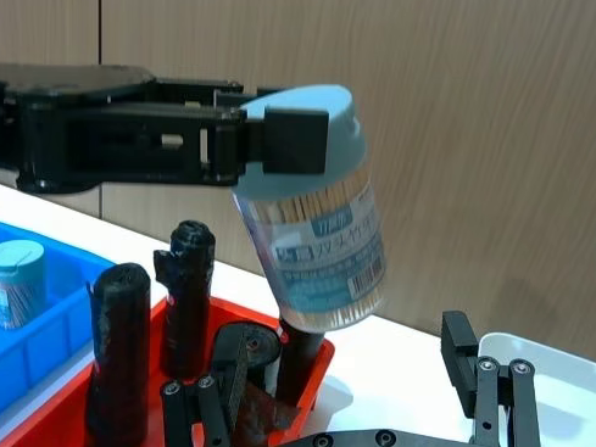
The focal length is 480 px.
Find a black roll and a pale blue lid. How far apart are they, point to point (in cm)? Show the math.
Black roll: at (117, 400), depth ≈ 36.3 cm
Pale blue lid: at (347, 147), depth ≈ 15.4 cm
Gap across the image ≈ 24.5 cm
Depth gap = 36.3 - 15.4 = 20.9 cm
Distance = √(gap across the image² + depth gap²) = √(24.5² + 20.9²) = 32.2 cm
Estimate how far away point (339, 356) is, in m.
0.554
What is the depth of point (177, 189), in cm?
66.4
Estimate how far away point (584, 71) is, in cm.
47.4
